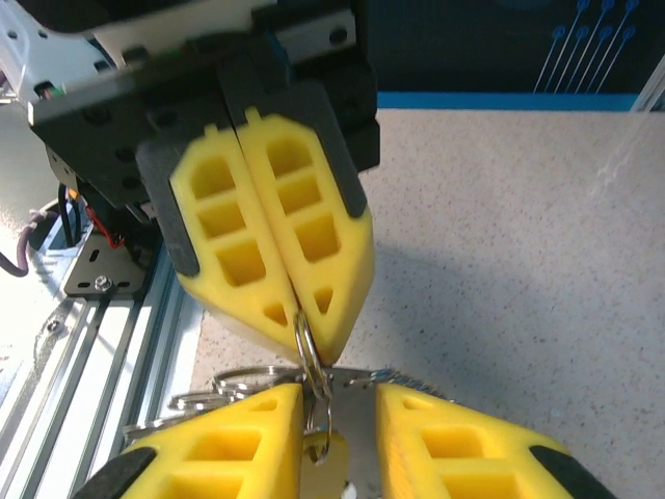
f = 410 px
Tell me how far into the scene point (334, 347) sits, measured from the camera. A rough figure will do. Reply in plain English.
The camera sees point (334, 347) at a depth of 10 centimetres.

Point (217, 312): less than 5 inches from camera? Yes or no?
Yes

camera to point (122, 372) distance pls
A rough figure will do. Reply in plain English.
The camera sees point (122, 372) at a depth of 32 centimetres.

